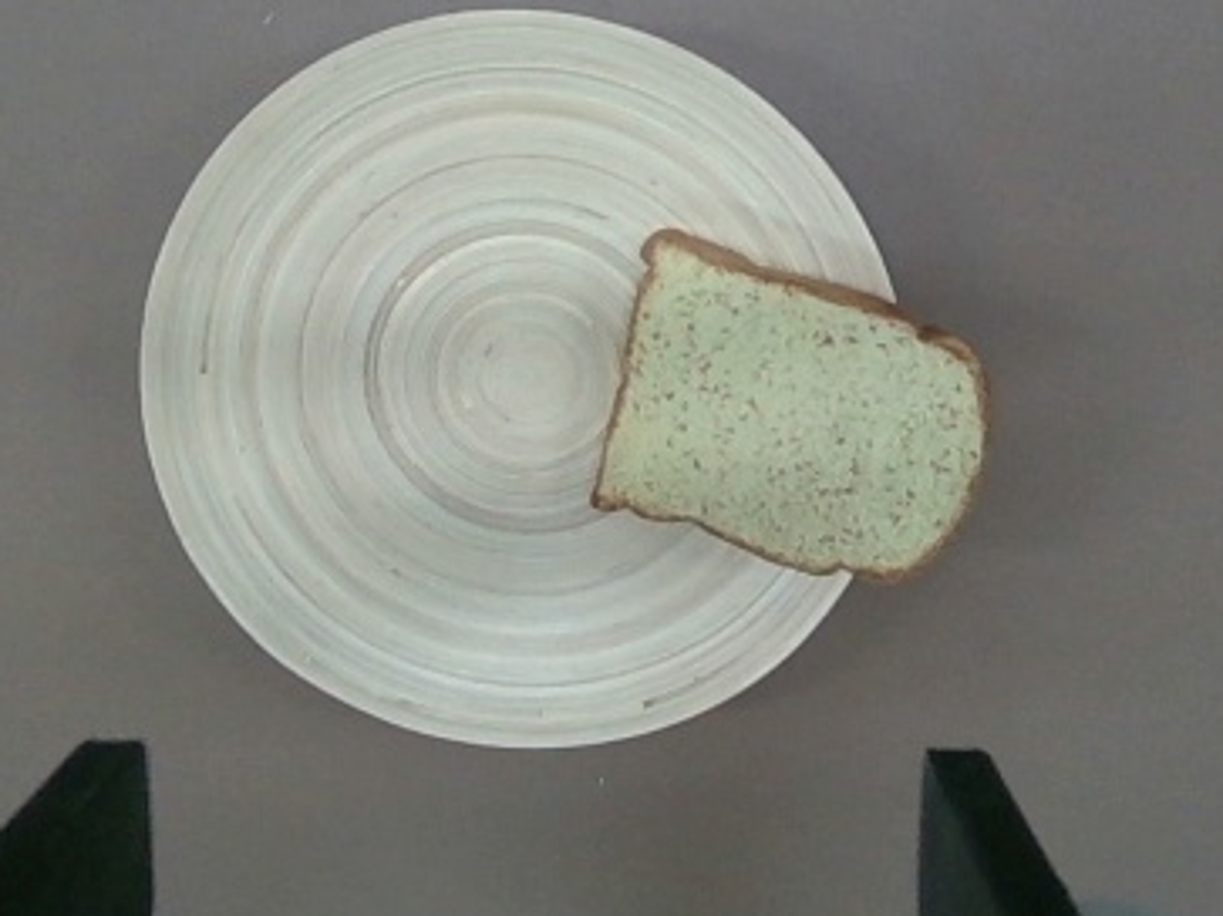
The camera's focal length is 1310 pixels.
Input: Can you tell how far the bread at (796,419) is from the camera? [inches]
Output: 19.5
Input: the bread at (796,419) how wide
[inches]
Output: 5.5
